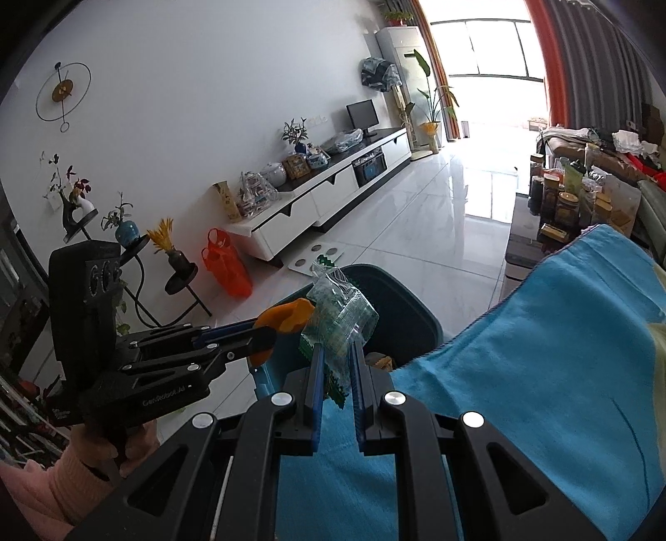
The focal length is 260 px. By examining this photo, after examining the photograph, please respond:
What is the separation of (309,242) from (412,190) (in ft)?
3.013

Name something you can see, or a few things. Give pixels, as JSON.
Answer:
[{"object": "crinkled clear-green plastic wrapper", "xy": [339, 321]}]

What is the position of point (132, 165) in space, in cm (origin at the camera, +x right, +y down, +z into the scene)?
(-108.9, -66.3, 92.1)

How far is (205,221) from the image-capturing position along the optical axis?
1.326 meters

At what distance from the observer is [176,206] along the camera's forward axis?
46.21 inches

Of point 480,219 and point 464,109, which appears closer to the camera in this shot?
point 480,219

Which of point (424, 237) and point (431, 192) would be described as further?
point (431, 192)

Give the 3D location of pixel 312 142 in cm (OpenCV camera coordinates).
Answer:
(-17.8, -113.2, 175.2)

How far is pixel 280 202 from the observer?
1.425 meters

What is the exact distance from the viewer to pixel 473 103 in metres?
2.339

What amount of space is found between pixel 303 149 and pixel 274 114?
337mm

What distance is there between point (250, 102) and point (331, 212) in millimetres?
961

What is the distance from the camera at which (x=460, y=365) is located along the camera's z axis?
0.442 feet

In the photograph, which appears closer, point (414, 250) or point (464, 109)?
point (414, 250)

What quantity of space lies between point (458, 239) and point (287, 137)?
132.1 cm

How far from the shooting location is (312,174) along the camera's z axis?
1.543 meters

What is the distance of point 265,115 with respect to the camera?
138.9 cm

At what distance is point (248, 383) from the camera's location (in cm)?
98.2
